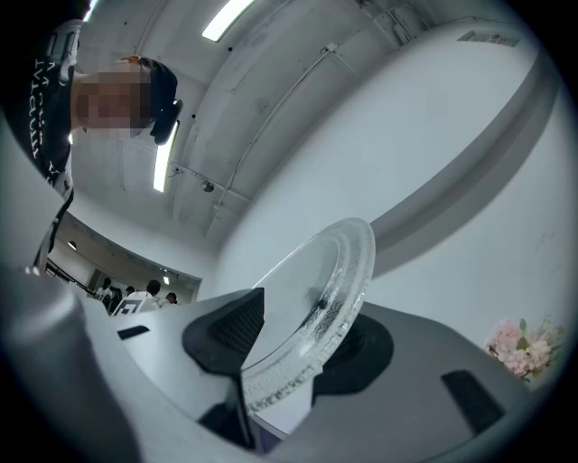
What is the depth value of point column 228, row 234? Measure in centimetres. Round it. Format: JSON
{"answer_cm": 269}
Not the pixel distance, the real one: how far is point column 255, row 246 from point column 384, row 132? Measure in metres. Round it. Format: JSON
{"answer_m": 1.31}
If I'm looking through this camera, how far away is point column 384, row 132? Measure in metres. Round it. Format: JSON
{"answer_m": 0.55}
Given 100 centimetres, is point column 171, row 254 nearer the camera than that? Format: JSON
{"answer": false}
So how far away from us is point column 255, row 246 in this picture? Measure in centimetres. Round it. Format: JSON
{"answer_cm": 130}
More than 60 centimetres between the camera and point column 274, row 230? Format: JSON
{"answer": true}
